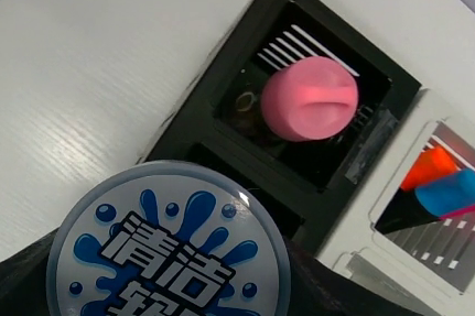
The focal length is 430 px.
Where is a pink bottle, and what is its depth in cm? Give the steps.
Location: (311, 97)
Endpoints: (266, 123), (354, 79)
Size in pixels = sqrt((354 - 266)^2 + (123 - 79)^2) = 98 px
True size: about 4.8 cm
Distance = focal length * true size / size in pixels = 430 * 4.8 / 98 = 21.1 cm
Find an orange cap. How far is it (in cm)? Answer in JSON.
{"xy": [435, 163], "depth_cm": 26.7}
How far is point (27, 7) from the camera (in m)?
0.33
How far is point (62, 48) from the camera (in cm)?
33.7
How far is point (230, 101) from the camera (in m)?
0.24
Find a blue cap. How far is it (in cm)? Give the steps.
Location: (460, 191)
Endpoints: (447, 176), (459, 209)
Size in pixels = sqrt((459 - 447)^2 + (209 - 176)^2) = 35 px
True size: about 2.2 cm
Distance = focal length * true size / size in pixels = 430 * 2.2 / 35 = 27.0 cm
